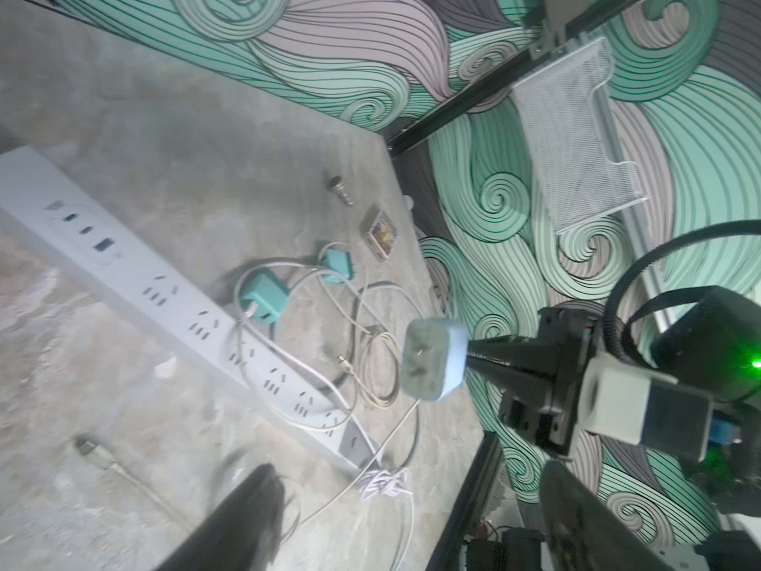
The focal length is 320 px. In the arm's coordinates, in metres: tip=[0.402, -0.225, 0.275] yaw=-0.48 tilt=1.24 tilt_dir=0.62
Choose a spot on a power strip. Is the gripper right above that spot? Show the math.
Power strip: at (155, 292)
Spot straight below the gripper: (115, 485)
Error right in the image ≈ -0.029 m (measured parallel to the ground, though from here the point appears right of the landing spot)
Error up in the image ≈ 0.130 m
Image right, in the arm's axes = (cos(yaw), sin(yaw)) = (cos(-0.48), sin(-0.48)) = (0.887, -0.462)
Image up, in the arm's axes = (-sin(yaw), cos(yaw)) = (0.462, 0.887)
Move = error right × image right + error up × image up = -0.029 × (0.887, -0.462) + 0.130 × (0.462, 0.887) = (0.034, 0.129) m
Target = tip + move = (0.402, -0.225) + (0.034, 0.129) = (0.436, -0.096) m
Distance to move = √(0.034² + 0.129²) = 0.133 m
Lined up (within 0.02 m)? 0.133 ≥ 0.02, so no
